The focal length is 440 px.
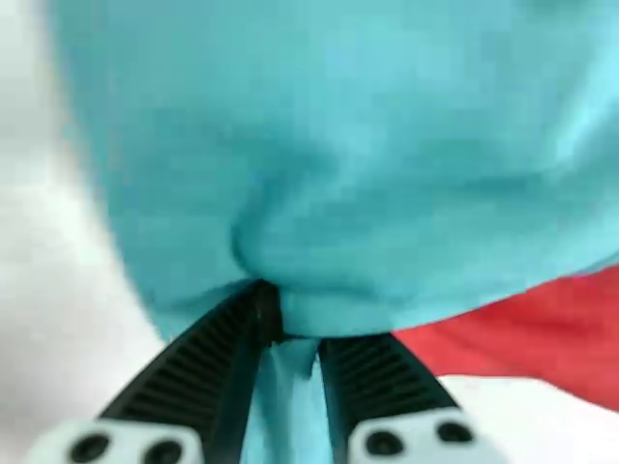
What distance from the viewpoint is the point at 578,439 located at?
0.225m

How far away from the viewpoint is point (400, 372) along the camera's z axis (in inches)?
3.64

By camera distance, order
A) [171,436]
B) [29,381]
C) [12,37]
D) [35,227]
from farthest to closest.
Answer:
[29,381] > [35,227] > [12,37] > [171,436]

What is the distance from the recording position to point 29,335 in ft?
0.572

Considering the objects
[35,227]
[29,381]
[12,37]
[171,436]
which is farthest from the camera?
[29,381]

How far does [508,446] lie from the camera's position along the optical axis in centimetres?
22.7

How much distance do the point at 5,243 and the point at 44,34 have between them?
0.247 ft

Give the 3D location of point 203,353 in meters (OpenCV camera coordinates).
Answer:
(-0.024, 0.027, 0.098)

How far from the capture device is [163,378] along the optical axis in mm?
91

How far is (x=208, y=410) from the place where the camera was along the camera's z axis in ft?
0.277

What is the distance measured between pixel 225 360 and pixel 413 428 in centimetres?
4.3

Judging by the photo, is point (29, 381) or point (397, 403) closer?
point (397, 403)

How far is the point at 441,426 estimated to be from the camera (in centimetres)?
7.6

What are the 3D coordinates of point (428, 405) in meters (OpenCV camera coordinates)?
(0.023, 0.033, 0.083)

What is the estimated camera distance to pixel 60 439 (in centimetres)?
7.1

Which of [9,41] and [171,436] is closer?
[171,436]

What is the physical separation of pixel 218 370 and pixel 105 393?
0.435 ft

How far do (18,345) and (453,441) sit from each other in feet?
0.578

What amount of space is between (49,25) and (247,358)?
0.309 feet

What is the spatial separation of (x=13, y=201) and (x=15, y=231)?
0.012 metres

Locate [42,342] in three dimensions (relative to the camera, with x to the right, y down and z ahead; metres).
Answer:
(-0.108, 0.045, 0.177)

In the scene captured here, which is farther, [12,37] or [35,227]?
[35,227]

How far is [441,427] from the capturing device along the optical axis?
76 mm
